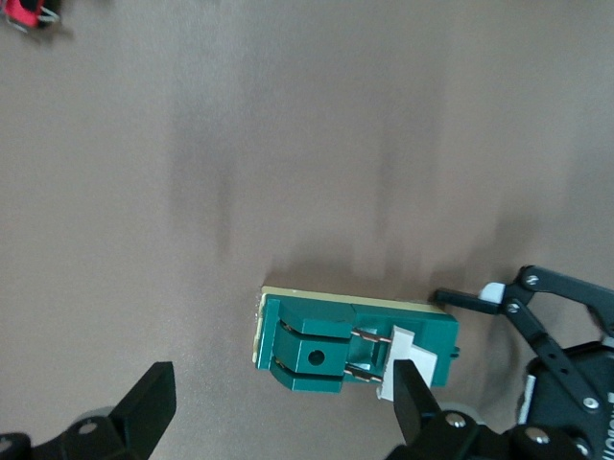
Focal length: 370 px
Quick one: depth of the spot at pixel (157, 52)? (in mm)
201
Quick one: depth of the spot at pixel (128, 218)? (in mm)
211
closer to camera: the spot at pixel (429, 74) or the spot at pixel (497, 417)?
spot at pixel (429, 74)
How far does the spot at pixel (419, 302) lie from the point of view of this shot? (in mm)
246
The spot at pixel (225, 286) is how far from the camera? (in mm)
225
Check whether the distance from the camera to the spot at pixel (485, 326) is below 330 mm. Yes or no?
yes
